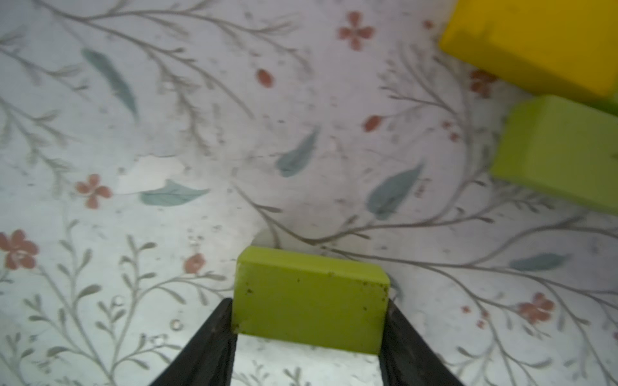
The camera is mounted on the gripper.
* **horizontal and vertical end effector correction for the loose lime-green block @ <311, 300>:** right: 0.1cm; up: 1.4cm
